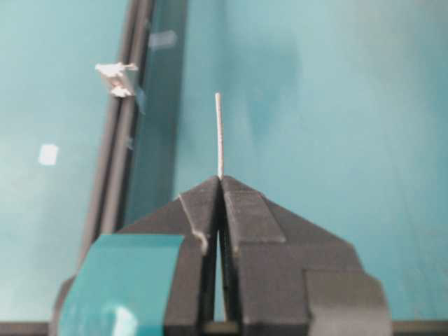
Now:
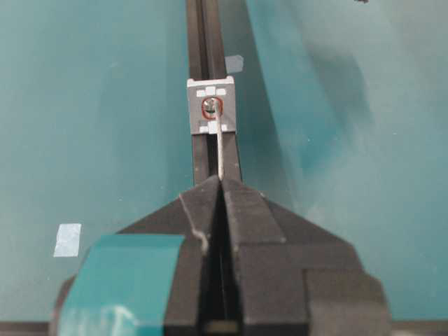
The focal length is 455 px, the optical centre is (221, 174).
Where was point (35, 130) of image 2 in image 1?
[37, 89]
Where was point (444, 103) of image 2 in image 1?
[304, 71]
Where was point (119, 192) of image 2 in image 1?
[80, 128]
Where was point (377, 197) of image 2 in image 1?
[231, 134]
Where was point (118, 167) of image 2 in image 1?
[82, 113]
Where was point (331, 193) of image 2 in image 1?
[204, 131]
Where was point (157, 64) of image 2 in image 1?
[119, 42]
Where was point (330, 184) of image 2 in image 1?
[205, 126]
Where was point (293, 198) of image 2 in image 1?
[180, 134]
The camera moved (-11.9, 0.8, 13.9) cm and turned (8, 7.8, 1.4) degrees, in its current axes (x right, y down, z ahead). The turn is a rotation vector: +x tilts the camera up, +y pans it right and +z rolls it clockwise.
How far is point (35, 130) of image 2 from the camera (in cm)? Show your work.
In image 1: (37, 89)
Lens distortion: small
Without the rotation = (37, 89) rotated by (-8, -7.8, -1.4) degrees = (-37, 156)
Shift in x = -37 − 35 = -72 px
Pixels from centre = -37 − 221 = -258 px
Depth = (focal length × move right − pixels from centre × move ahead) / shift = (455 × (-11.9) − (-258) × 13.9) / (-72) = (-5414.5 − (-3586.2)) / (-72) = -1828.3 / (-72) = 25.4 cm
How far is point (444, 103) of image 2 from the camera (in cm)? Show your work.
In image 1: (304, 71)
Lens distortion: small
Without the rotation = (304, 71) rotated by (-8, -7.8, -1.4) degrees = (238, 136)
Shift in x = 238 − 444 = -206 px
Pixels from centre = 238 − 221 = 17 px
Depth = (focal length × move right − pixels from centre × move ahead) / shift = (455 × (-11.9) − 17 × 13.9) / (-206) = (-5414.5 − 236.3) / (-206) = -5650.8 / (-206) = 27.4 cm
